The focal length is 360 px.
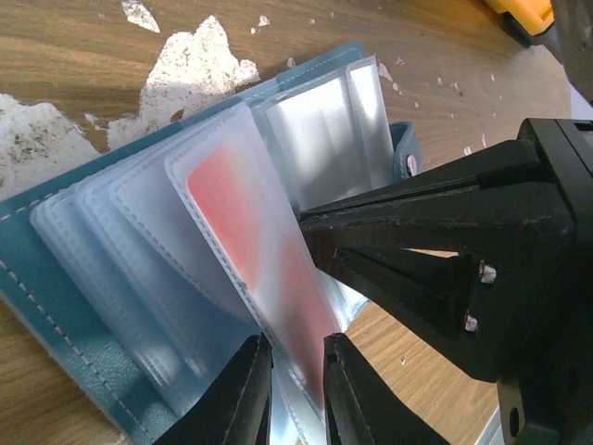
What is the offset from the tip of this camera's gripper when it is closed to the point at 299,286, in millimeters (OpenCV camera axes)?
(1, -16, 16)

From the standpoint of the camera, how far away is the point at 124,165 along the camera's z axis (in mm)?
83

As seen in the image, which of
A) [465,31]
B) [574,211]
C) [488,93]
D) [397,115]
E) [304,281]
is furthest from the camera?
[488,93]

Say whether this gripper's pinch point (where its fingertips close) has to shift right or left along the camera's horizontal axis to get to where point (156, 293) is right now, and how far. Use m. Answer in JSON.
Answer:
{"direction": "left", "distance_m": 0.035}

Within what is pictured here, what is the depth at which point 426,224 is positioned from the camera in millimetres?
96

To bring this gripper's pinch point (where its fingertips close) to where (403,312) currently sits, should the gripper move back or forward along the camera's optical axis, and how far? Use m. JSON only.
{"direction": "forward", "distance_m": 0.025}

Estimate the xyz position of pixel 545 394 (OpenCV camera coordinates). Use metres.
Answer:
(0.066, 0.044, 0.095)

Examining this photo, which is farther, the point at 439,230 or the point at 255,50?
the point at 255,50

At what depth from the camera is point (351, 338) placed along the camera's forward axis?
16.7cm

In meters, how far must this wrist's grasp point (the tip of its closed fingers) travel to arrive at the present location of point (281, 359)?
0.007

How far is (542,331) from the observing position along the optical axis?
0.10m

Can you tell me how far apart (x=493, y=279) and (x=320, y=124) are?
0.263ft

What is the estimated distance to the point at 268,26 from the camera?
13.4cm

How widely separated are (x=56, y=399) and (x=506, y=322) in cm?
11.6

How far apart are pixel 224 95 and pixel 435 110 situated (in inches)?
6.22

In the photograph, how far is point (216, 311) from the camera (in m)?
0.10

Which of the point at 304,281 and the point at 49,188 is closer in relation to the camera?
the point at 49,188

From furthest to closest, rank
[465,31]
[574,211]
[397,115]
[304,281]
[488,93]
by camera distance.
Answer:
[488,93] → [465,31] → [397,115] → [304,281] → [574,211]

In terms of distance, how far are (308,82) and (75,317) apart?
4.32 inches

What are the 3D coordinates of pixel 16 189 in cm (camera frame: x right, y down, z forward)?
(-6.4, -0.8, 8.2)

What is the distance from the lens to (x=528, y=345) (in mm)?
99

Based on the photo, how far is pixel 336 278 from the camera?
0.427ft

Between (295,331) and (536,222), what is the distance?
6.7 centimetres

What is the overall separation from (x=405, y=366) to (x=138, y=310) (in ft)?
0.52

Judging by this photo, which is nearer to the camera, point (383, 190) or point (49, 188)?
point (49, 188)

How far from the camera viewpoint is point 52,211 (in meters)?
0.08

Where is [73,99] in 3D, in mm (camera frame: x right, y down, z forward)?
(-56, -32, 90)
